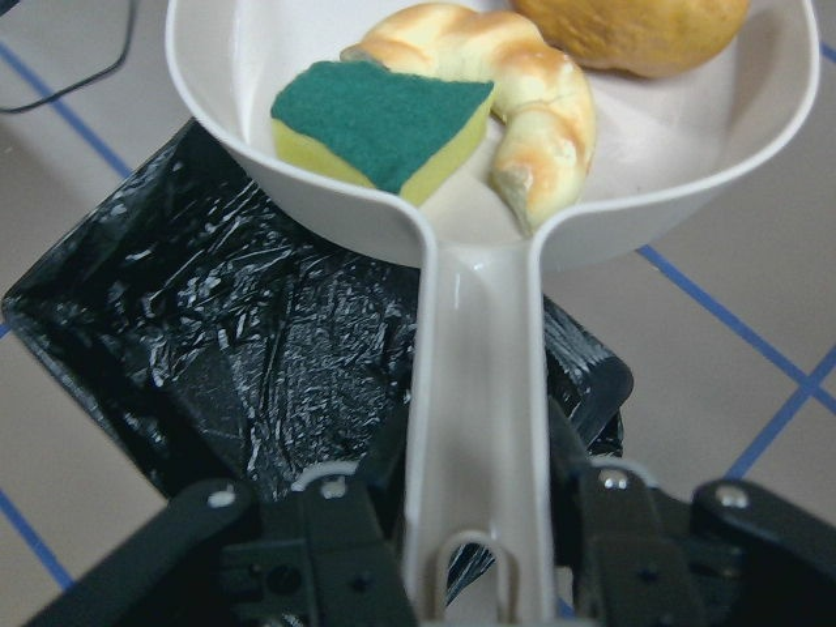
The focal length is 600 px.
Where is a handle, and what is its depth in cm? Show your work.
Location: (477, 444)
Opposite edges: (409, 432), (546, 432)
Span in the image = 546 − 409 = 137 px
Physical span ≈ 3.0 cm
Depth = focal length × physical span ÷ span in the image = 600 × 3.0 ÷ 137 = 13.1 cm
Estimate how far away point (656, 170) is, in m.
0.22
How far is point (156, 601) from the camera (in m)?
0.08
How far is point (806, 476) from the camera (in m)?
0.43
